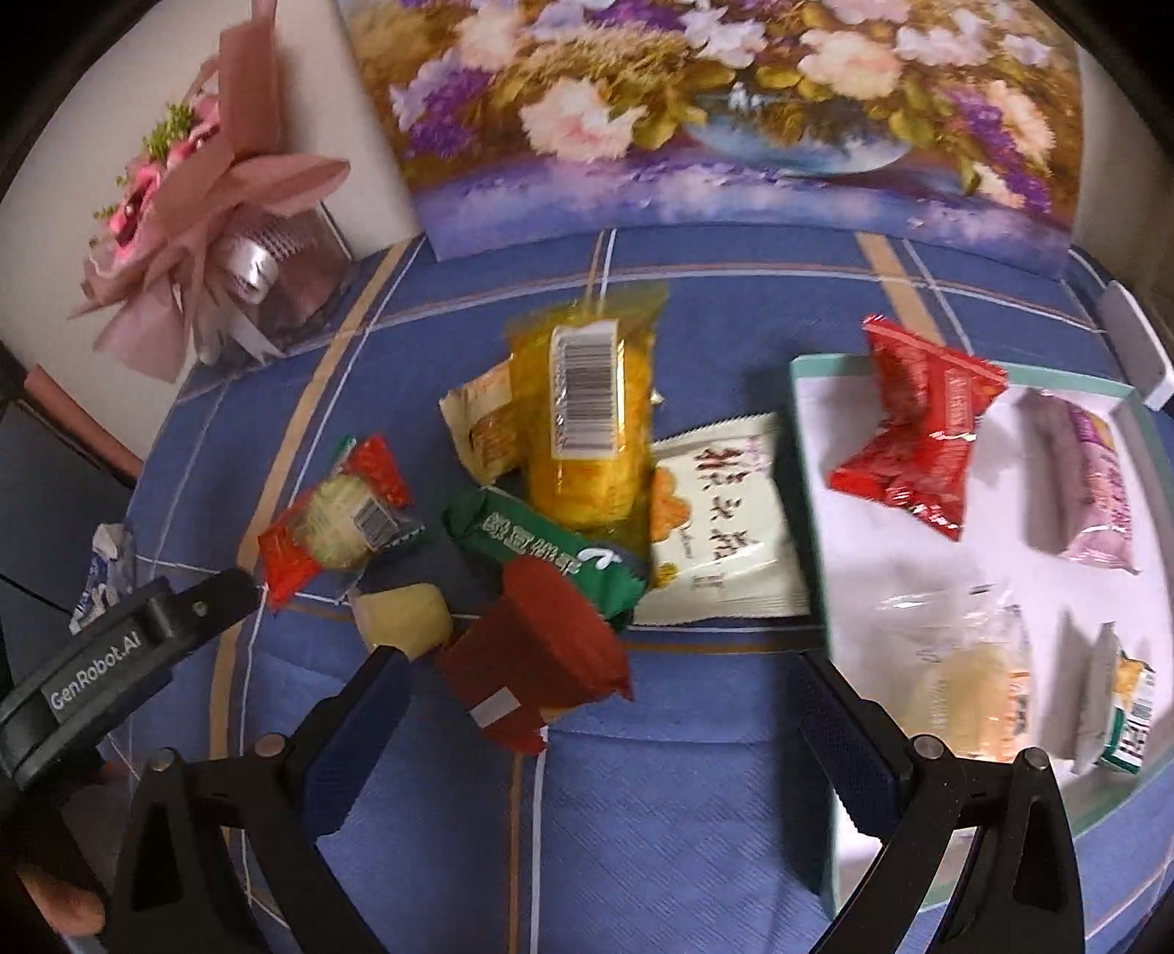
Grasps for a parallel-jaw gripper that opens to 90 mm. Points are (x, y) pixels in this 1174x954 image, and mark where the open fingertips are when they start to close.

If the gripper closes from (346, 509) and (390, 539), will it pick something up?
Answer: No

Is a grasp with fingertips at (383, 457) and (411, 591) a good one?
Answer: No

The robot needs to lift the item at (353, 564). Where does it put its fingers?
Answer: [[309, 574], [398, 478]]

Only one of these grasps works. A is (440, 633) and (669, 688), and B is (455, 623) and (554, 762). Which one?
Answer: B

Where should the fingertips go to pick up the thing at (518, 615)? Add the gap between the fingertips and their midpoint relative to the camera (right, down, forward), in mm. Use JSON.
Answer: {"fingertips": [[484, 567], [616, 766]], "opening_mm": 87, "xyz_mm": [-17, 49, 147]}

